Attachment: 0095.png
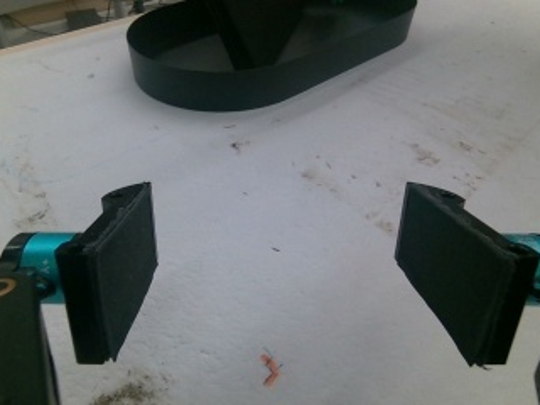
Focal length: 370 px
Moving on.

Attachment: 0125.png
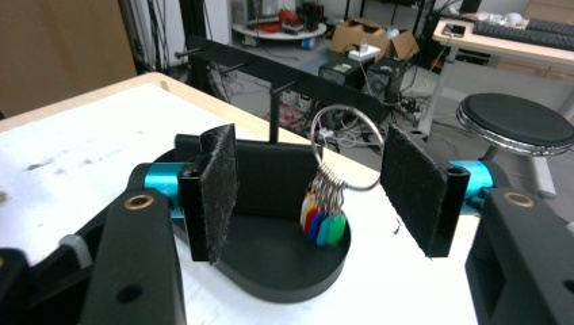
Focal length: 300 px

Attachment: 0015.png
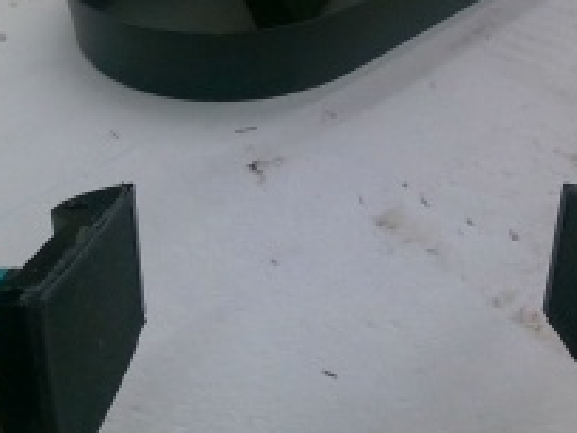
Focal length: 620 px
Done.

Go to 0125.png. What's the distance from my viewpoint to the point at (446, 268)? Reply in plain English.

The point at (446, 268) is at a depth of 34.4cm.

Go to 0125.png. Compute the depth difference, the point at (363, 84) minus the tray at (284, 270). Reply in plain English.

Compared with the tray at (284, 270), the point at (363, 84) is farther from the lens by 140.1cm.

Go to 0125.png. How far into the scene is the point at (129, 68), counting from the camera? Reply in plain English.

The depth at the point at (129, 68) is 188.9cm.

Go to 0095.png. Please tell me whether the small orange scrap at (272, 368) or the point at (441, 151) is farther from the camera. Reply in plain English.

Of the small orange scrap at (272, 368) and the point at (441, 151), the more remote from the camera is the point at (441, 151).

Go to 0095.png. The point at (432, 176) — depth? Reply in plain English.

The distance from the camera to the point at (432, 176) comes out to 21.9cm.

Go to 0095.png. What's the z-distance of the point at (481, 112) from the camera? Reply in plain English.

The estimated depth of the point at (481, 112) from the camera is 27.3cm.

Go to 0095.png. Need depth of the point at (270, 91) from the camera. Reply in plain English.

The camera sees the point at (270, 91) at a depth of 26.1cm.

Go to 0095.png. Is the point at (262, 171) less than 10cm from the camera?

no

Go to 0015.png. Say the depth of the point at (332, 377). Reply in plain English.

By my estimate, the point at (332, 377) is 15.9cm from the camera.

